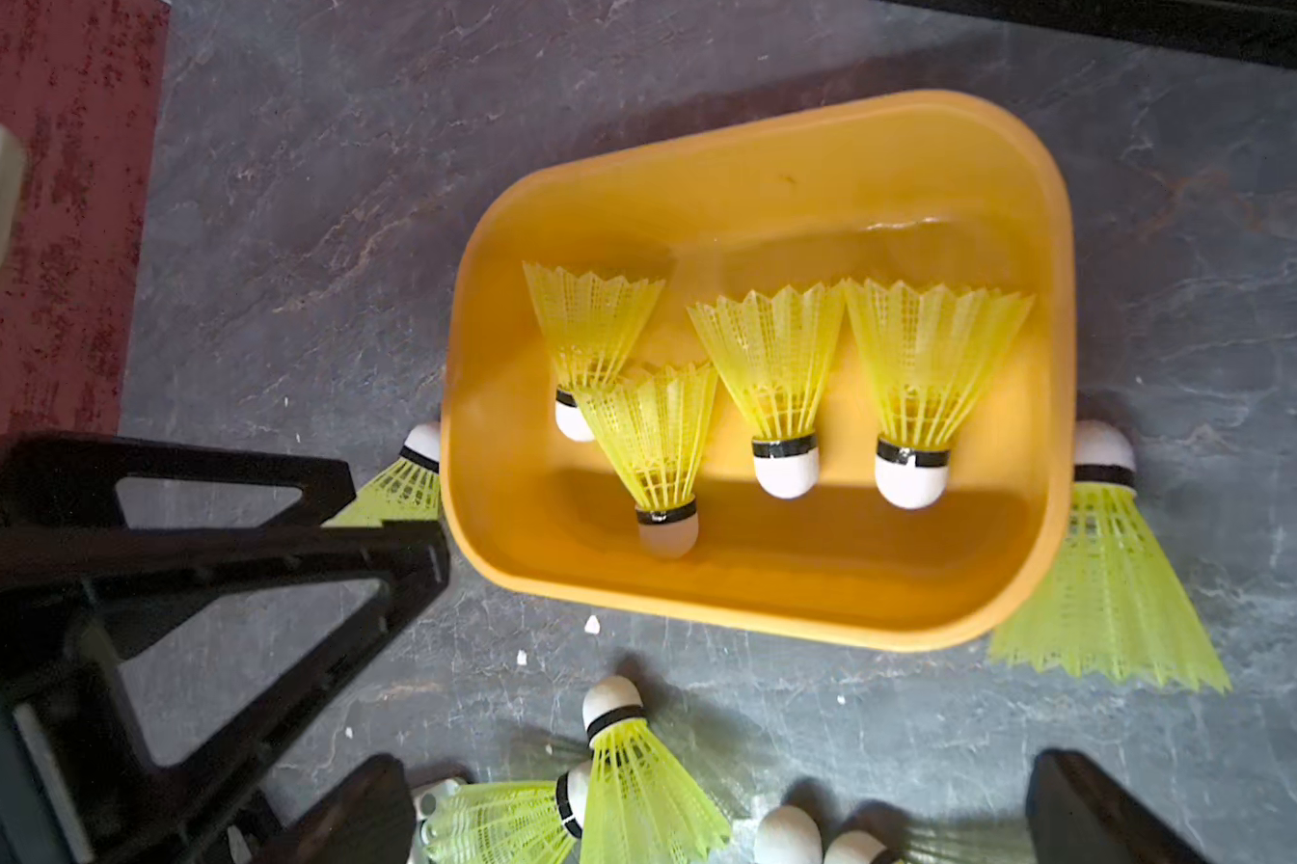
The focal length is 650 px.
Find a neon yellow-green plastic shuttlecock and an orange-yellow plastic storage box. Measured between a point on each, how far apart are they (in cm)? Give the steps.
Neon yellow-green plastic shuttlecock: pixel (655, 825), depth ≈ 24.6 cm
Orange-yellow plastic storage box: pixel (912, 186), depth ≈ 24.9 cm
Offset in the image plane ≈ 24.7 cm
Depth offset = 24.9 - 24.6 = 0.3 cm
Straight-line distance = sqrt(offset in the image plane^2 + depth offset^2) = sqrt(24.7^2 + 0.3^2) = 24.7 cm
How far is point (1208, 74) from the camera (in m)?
0.229
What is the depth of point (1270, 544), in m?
0.210
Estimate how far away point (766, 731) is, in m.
0.278
